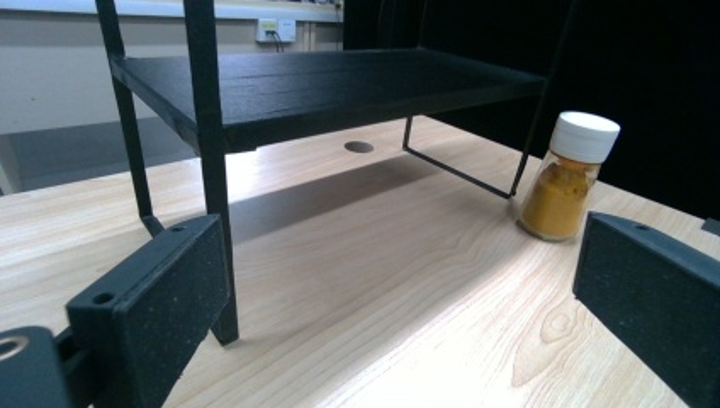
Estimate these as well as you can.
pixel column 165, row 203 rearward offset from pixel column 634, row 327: 14.1 inches.
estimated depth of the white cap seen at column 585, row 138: 16.3 inches.
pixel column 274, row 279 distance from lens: 13.3 inches.
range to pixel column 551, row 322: 12.9 inches.
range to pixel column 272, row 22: 61.5 inches.
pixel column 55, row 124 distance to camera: 51.5 inches.
